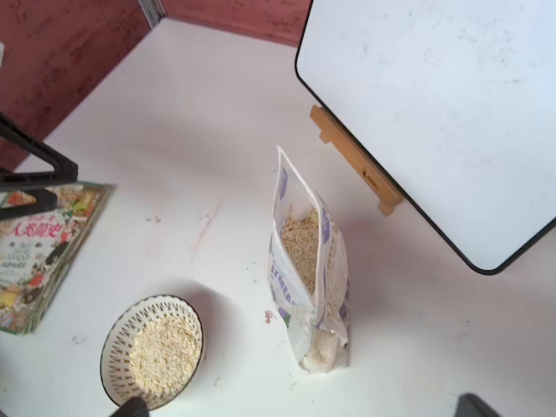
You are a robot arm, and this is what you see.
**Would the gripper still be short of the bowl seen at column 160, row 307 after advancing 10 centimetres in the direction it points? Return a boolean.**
true

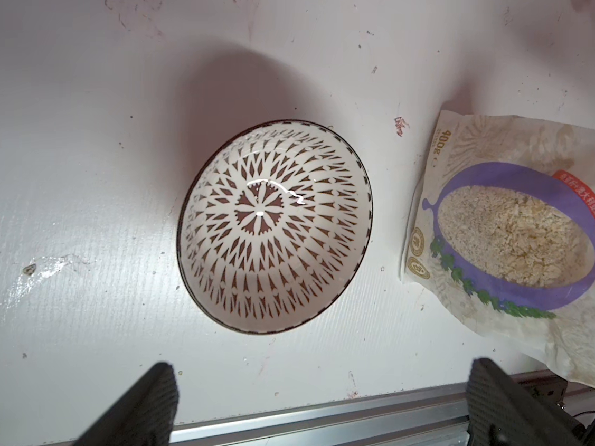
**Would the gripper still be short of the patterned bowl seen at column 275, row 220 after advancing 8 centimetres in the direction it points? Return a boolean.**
true

